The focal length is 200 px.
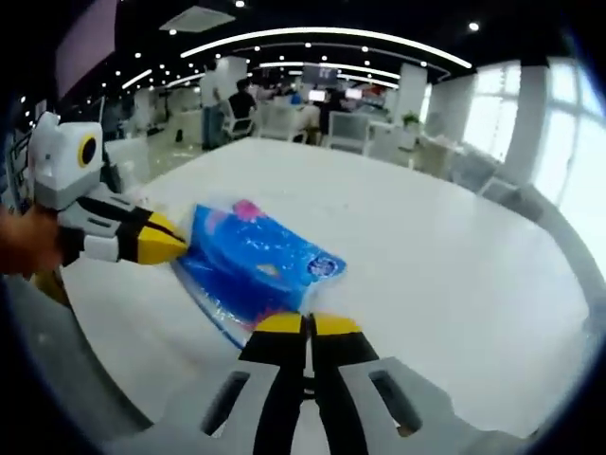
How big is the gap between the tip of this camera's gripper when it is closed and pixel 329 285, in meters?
0.202

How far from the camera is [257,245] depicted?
0.156 meters

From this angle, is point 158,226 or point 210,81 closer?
point 158,226

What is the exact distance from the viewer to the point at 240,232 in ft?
0.530

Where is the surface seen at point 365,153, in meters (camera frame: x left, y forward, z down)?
(-0.664, 2.112, -0.803)

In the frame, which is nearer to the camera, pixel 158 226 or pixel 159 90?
pixel 158 226

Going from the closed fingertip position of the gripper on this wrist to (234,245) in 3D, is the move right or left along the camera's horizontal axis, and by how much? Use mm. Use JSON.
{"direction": "left", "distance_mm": 69}

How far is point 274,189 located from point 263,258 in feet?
1.510

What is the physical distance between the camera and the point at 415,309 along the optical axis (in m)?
0.286

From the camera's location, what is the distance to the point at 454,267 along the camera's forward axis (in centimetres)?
36.9

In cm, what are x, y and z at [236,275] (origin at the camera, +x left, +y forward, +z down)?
(5.2, 13.8, 3.7)

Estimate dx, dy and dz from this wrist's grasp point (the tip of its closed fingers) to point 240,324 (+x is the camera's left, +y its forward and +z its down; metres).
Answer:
(0.062, 0.007, 0.021)

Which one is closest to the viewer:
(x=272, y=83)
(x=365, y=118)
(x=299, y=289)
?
(x=299, y=289)

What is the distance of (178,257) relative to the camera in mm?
148

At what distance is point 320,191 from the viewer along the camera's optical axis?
60.4cm

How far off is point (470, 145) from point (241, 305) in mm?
4415

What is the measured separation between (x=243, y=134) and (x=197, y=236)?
306.6cm

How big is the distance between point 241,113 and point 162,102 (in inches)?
137.27

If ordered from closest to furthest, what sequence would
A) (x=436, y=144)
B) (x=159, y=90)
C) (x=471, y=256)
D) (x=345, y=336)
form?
(x=345, y=336), (x=471, y=256), (x=436, y=144), (x=159, y=90)

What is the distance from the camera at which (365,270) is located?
356 millimetres

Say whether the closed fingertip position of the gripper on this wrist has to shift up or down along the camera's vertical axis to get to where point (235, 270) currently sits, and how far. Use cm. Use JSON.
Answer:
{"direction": "up", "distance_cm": 2.1}

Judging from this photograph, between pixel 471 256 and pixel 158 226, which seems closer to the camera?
pixel 158 226

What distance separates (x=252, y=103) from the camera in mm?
2554

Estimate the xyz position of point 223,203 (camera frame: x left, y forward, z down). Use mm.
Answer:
(221, 501, -55)

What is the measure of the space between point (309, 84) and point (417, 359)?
349.2cm

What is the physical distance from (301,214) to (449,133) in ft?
16.310

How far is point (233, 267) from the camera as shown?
139mm
